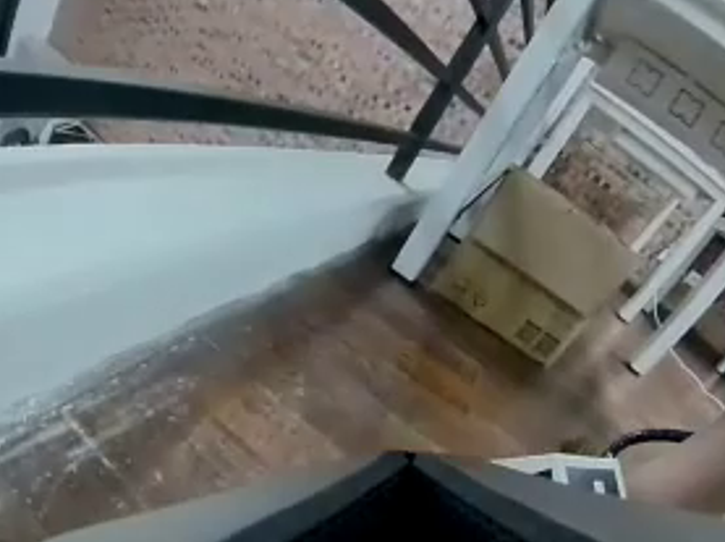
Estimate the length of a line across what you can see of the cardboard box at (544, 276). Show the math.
Actual span ≈ 28.3 cm
Endpoints: (472, 226), (594, 311)
Span in the image = √((594 - 472)² + (311 - 226)²) = 149 px
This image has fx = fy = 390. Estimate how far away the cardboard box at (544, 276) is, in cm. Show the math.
Depth = focal length × actual span / span in the image = 390 × 28.3 / 149 = 74.1 cm
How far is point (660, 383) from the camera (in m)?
1.180
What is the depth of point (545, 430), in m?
0.603
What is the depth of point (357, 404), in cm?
45.6
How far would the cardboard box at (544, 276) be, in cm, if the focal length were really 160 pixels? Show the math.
Depth = focal length × actual span / span in the image = 160 × 28.3 / 149 = 30.4 cm
